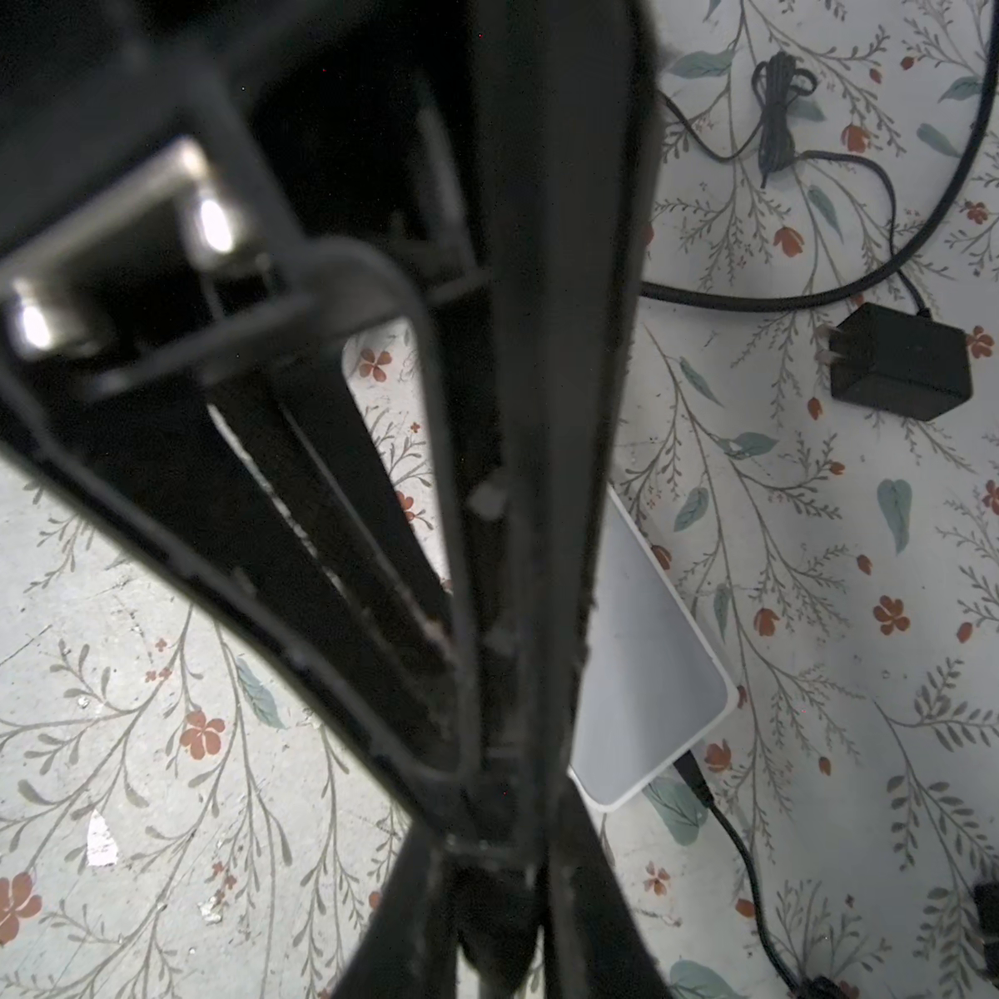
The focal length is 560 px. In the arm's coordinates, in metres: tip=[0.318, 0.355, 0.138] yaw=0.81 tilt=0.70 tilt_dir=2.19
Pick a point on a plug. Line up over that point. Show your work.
Plug: at (902, 365)
Going straight down, the gripper lands at: (497, 807)
Gap right in the picture ≈ 0.191 m
Gap up in the picture ≈ 0.128 m
Picture right, in the arm's axes = (cos(yaw), sin(yaw)) = (cos(0.81), sin(0.81)) = (0.689, 0.724)
Picture up, in the arm's axes = (-sin(yaw), cos(yaw)) = (-0.724, 0.689)
Move = gap right * picture right + gap up * picture up = 0.191 * (0.689, 0.724) + 0.128 * (-0.724, 0.689) = (0.039, 0.226) m
Target = tip + move = (0.318, 0.355) + (0.039, 0.226) = (0.357, 0.581) m
Length of the move = sqrt(0.039^2 + 0.226^2) = 0.229 m
Lined up before the move (within 0.02 m)? 0.229 >= 0.02, so no
